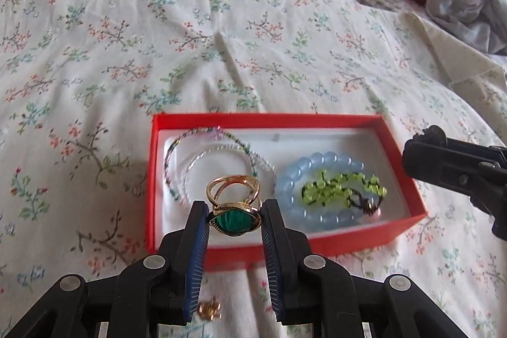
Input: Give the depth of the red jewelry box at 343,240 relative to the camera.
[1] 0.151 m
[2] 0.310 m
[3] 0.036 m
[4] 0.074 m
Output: 1
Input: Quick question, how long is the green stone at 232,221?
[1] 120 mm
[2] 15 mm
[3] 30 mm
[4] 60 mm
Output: 2
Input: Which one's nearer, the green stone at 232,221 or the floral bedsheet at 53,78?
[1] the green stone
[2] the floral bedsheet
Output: 1
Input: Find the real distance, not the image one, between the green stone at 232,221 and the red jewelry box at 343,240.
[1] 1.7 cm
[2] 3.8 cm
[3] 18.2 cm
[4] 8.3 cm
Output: 4
